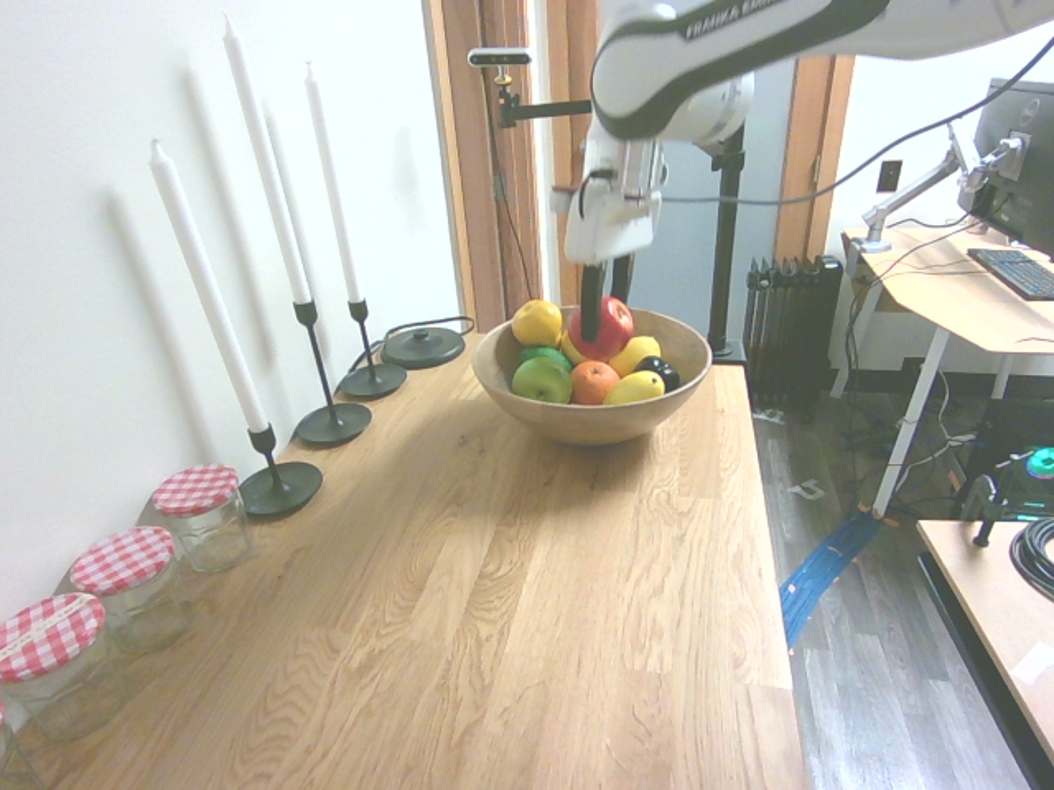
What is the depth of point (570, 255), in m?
0.693
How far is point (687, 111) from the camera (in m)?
0.579
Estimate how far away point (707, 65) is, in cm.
51.9
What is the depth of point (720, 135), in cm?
65.3
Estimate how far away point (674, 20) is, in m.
0.530
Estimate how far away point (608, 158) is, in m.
0.696
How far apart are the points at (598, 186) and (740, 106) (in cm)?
15.4
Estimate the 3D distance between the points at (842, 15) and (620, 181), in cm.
27.5
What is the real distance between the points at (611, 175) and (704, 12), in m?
0.204
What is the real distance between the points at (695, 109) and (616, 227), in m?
0.162
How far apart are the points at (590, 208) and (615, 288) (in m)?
0.166
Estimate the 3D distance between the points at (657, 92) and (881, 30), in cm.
16.6
